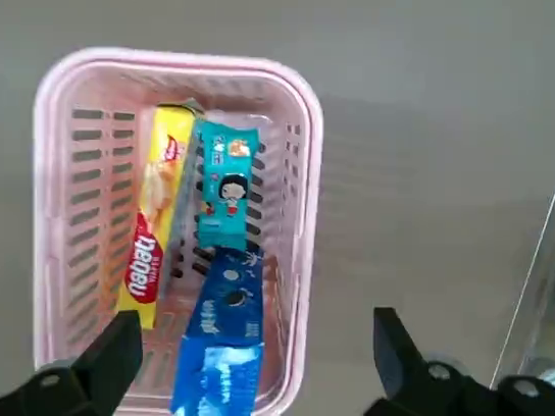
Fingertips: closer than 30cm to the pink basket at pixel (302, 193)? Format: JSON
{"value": true}

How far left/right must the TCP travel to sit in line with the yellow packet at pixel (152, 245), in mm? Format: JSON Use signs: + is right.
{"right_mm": -104}

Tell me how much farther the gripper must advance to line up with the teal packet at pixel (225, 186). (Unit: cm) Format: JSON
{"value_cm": 24.1}

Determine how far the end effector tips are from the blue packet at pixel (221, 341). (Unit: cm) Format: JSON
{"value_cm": 12.7}

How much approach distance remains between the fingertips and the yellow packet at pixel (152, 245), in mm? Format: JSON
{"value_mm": 179}

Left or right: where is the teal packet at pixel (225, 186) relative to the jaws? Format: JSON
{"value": "left"}

